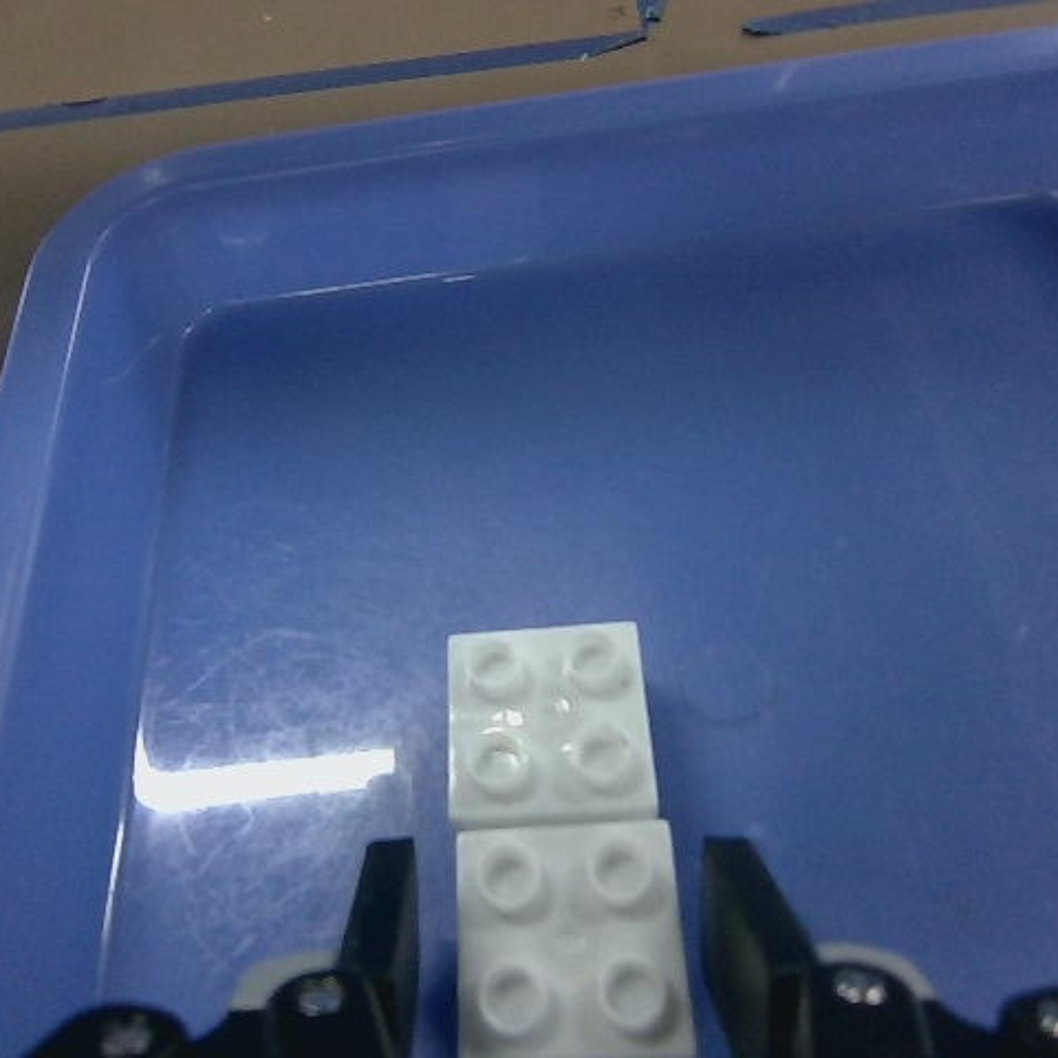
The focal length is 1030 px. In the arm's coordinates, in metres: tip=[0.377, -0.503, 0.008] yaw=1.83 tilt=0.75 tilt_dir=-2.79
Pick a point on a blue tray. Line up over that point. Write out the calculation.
Blue tray: pixel (38, 660)
Spot straight below the gripper: (558, 898)
Error right in the image ≈ -0.089 m
Error up in the image ≈ 0.042 m
Image right, in the arm's axes = (cos(yaw), sin(yaw)) = (cos(1.83), sin(1.83)) = (-0.256, 0.967)
Image up, in the arm's axes = (-sin(yaw), cos(yaw)) = (-0.967, -0.256)
Move = error right · image right + error up · image up = -0.089 · (-0.256, 0.967) + 0.042 · (-0.967, -0.256) = (-0.018, -0.097) m
New position = tip + move = (0.377, -0.503) + (-0.018, -0.097) = (0.359, -0.600) m
Length of the move = √((-0.018)² + (-0.097)²) = 0.099 m
Lined up already (within 0.02 m)? 0.099 ≥ 0.02, so no
